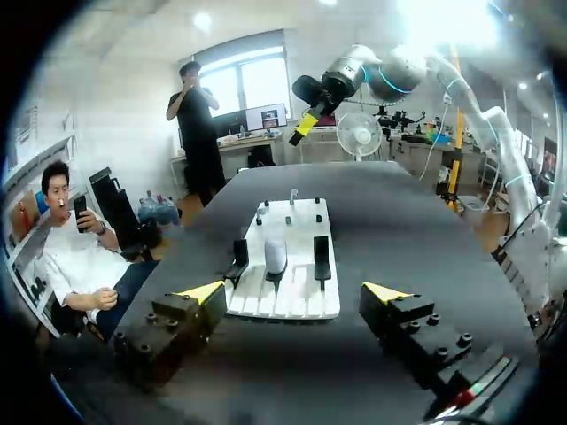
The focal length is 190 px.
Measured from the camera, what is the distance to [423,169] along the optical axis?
129.0 centimetres

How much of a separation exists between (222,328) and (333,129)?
2.43m

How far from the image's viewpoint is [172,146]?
2446 millimetres

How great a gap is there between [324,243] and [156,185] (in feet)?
9.33

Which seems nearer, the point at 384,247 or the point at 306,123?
the point at 384,247

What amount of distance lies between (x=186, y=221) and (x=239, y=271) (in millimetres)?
2167

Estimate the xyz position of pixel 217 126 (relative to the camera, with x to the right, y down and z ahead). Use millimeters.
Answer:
(-1125, -1366, 2423)

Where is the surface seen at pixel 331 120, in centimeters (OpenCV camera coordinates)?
(55.4, -133.4, 231.7)

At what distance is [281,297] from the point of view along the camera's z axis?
0.719ft

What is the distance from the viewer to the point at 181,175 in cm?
274.5

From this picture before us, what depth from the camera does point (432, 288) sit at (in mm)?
189

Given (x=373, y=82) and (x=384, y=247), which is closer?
(x=384, y=247)

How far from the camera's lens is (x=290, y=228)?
0.35 metres

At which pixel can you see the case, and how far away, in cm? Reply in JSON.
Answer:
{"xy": [275, 254], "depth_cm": 22.1}

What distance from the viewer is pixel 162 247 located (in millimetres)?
1630

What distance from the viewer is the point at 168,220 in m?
1.72

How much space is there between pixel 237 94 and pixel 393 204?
3.15 metres

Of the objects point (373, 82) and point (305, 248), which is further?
point (373, 82)
